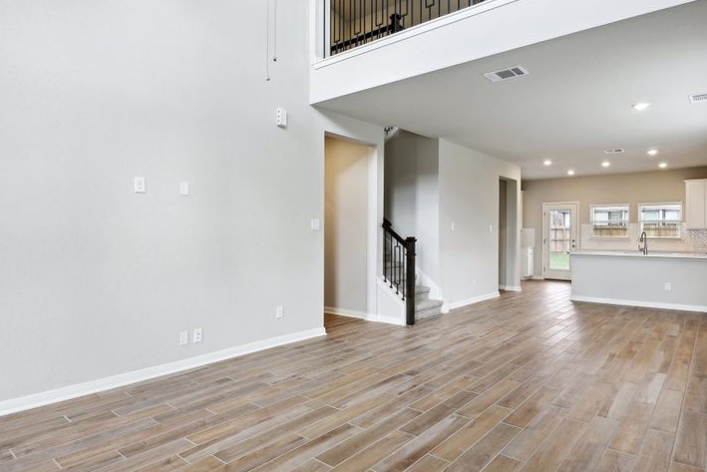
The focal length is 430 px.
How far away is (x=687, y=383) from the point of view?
3.35 metres

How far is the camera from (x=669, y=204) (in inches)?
367

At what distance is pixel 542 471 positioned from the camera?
213cm

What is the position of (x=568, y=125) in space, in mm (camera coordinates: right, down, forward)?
(2834, -1454, 5479)

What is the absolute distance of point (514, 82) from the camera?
394cm

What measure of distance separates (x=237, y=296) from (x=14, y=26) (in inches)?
104

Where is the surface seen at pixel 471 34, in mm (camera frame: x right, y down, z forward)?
(975, -1660, 3474)

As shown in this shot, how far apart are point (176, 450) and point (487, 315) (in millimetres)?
4748

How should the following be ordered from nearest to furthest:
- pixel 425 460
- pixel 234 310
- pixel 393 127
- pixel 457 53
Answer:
pixel 425 460 < pixel 457 53 < pixel 234 310 < pixel 393 127

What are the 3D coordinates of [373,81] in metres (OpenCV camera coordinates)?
(0.20, -1.52, 4.20)

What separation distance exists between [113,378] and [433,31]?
12.8 ft

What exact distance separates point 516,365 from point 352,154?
3.60 meters

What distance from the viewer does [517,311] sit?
6.52 m

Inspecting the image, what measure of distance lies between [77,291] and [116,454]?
1.35 metres

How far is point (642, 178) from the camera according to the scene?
9.71 meters

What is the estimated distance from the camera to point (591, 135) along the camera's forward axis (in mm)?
5992

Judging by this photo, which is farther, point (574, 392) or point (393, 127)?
point (393, 127)

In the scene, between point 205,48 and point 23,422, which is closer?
point 23,422

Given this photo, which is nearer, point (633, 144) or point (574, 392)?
point (574, 392)

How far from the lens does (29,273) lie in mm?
3058

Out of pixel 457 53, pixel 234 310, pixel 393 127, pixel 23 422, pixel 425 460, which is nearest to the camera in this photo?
pixel 425 460

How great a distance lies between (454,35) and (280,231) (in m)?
2.54

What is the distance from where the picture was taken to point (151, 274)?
363cm
